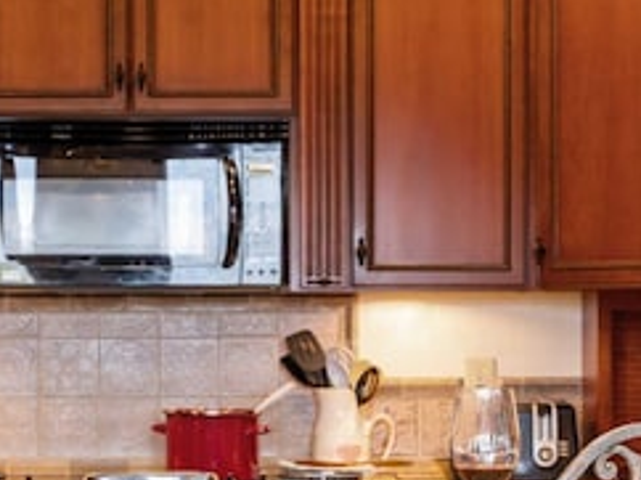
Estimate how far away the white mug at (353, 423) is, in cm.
429.7
